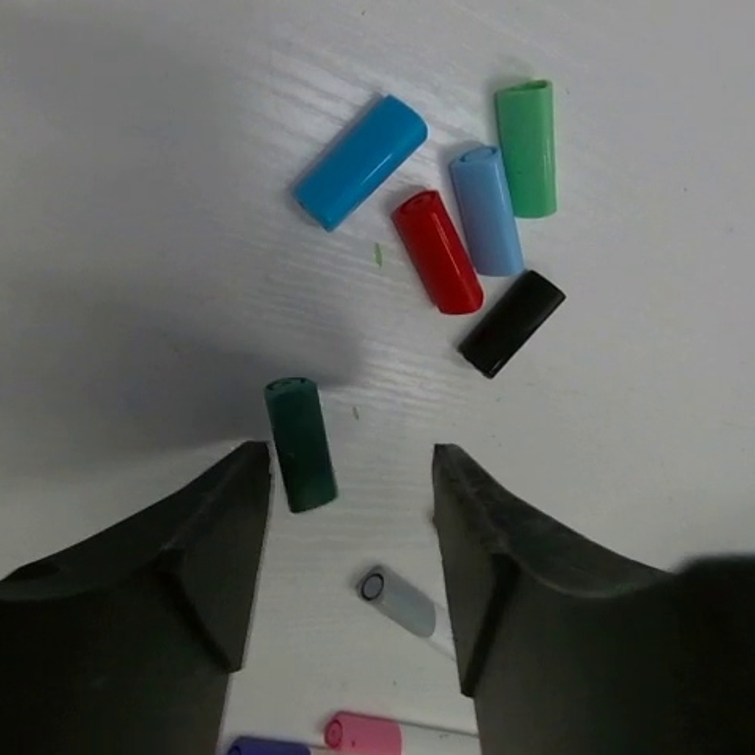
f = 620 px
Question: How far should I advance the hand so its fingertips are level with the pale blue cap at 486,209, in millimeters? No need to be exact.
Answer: 43

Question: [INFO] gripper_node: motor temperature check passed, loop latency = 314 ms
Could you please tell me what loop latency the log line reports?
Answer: The log line reports a loop latency of 314 ms.

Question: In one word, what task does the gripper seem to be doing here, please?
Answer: Grasping

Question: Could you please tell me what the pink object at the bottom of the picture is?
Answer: It looks like a marker pen with a pink cap and a white body.

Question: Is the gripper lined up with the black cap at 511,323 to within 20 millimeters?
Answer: No.

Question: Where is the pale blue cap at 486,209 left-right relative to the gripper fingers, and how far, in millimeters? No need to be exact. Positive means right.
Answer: 33

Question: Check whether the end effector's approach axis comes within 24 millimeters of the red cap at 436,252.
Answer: No.

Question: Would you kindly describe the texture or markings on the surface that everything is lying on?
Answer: The white surface has a faint wood-grain texture with a few small specks and a little green mark.

